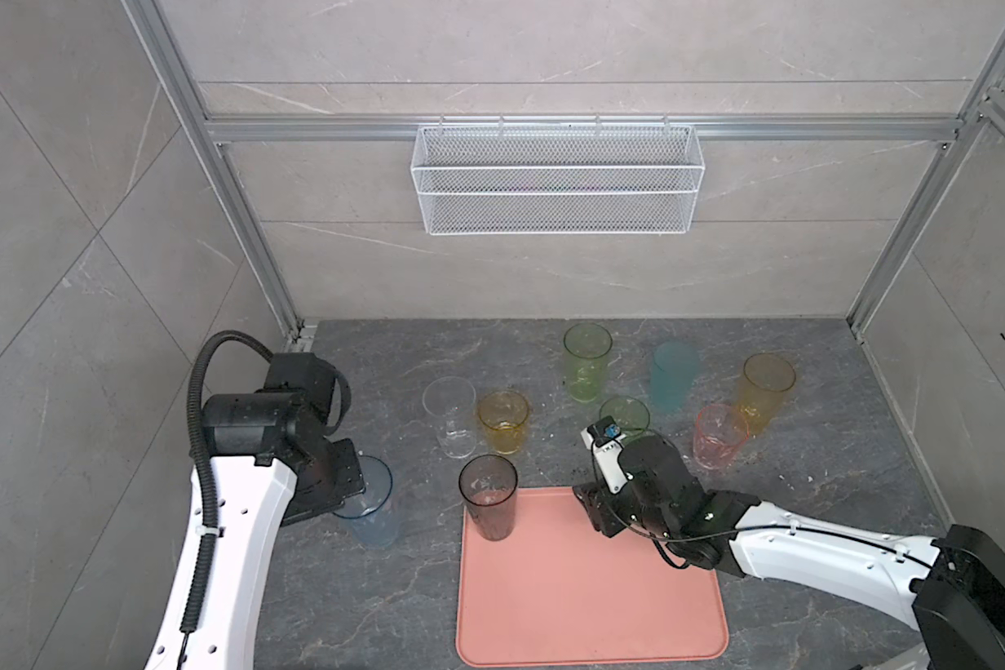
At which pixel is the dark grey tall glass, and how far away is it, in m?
(483, 477), 0.841 m
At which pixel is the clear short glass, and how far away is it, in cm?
(449, 401), 110.7 cm
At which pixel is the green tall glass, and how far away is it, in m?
(586, 352), 1.000 m
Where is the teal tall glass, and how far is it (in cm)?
(679, 360), 102.1 cm
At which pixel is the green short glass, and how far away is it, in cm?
(630, 415), 100.8 cm
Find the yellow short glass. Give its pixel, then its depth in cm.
(504, 420), 107.9 cm
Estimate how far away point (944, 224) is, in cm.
105.5
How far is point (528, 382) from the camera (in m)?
1.14
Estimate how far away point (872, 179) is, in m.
1.03
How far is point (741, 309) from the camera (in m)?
1.28
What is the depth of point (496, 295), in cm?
122.3
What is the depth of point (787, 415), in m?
1.09
